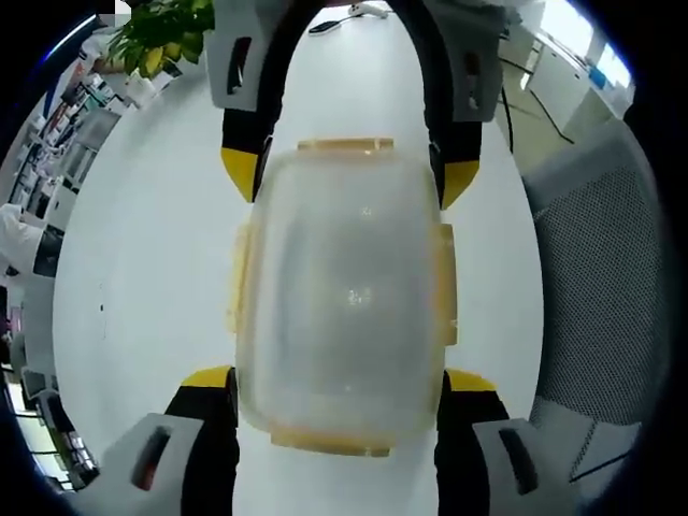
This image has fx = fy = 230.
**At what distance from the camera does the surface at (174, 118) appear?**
295 mm

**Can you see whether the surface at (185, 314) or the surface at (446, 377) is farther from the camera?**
the surface at (185, 314)

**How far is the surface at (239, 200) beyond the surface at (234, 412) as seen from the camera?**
138 mm

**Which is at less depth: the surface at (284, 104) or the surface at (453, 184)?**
the surface at (453, 184)

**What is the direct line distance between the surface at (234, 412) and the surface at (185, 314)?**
163 mm

